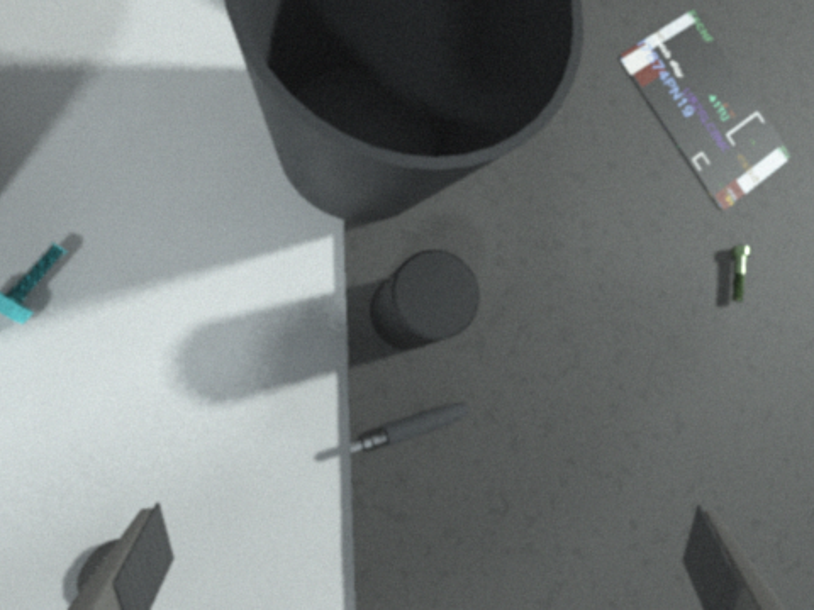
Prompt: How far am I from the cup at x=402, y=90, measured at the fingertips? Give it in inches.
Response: It measures 7.0 inches.

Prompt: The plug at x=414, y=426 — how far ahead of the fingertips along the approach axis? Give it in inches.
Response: Something like 3.5 inches.

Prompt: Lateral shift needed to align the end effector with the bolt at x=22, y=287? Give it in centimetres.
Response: Just about 13.0 centimetres to the left.

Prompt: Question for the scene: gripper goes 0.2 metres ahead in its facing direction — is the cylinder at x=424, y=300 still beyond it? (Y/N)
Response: N

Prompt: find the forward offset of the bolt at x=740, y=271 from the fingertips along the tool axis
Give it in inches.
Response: About 6.3 inches, forward only.

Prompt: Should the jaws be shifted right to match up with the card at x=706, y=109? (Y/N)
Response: Y

